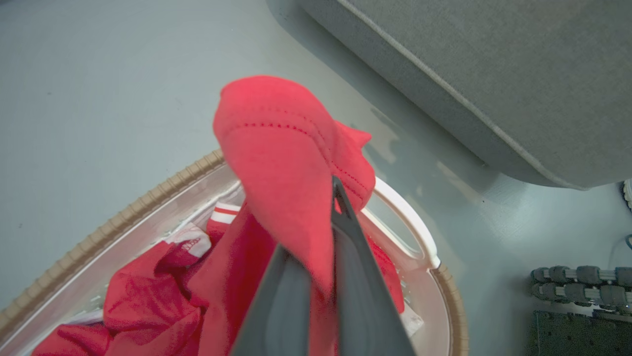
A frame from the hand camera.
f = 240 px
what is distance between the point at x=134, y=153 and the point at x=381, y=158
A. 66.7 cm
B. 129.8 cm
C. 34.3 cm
C.
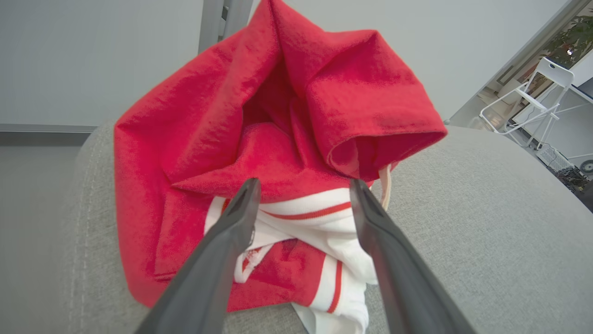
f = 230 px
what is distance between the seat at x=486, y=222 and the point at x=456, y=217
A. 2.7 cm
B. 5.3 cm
B.
